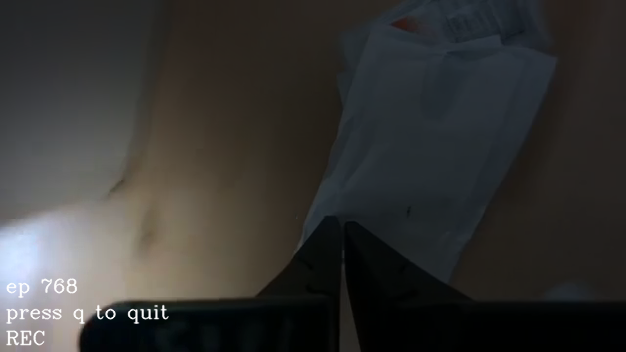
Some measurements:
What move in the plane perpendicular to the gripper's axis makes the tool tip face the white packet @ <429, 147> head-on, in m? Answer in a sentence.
To face the white packet @ <429, 147> head-on, the hand should translate 0.027m to the right and 0.030m up.
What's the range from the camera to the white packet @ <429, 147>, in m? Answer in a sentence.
The picture puts the white packet @ <429, 147> at a depth of 0.101m.
